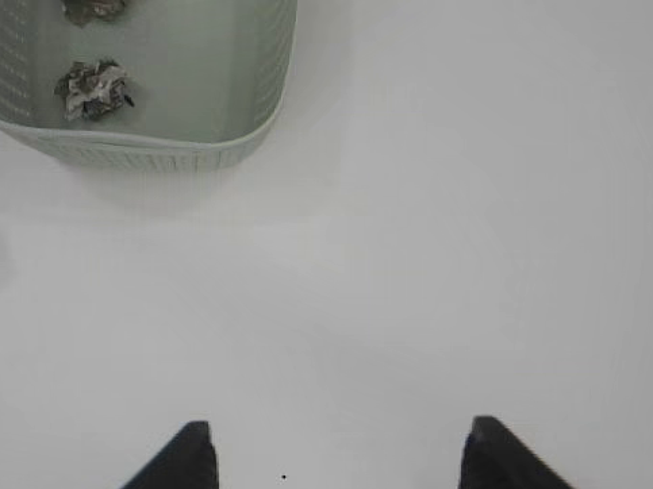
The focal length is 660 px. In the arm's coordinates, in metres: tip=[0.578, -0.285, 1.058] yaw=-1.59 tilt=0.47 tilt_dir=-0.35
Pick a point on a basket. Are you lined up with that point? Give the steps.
Basket: at (207, 61)
Going straight down, the gripper lands at: (253, 346)
Error right in the picture ≈ -0.026 m
Error up in the picture ≈ 0.170 m
Picture right, in the arm's axes = (cos(yaw), sin(yaw)) = (cos(-1.59), sin(-1.59)) = (-0.019, -1.000)
Picture up, in the arm's axes = (-sin(yaw), cos(yaw)) = (1.000, -0.019)
Move = error right · picture right + error up · picture up = -0.026 · (-0.019, -1.000) + 0.170 · (1.000, -0.019) = (0.170, 0.023) m
Goal = tip + move = (0.578, -0.285) + (0.170, 0.023) = (0.748, -0.262) m
Distance to move = √(0.170² + 0.023²) = 0.172 m
Lined up (within 0.02 m)? 0.172 ≥ 0.02, so no
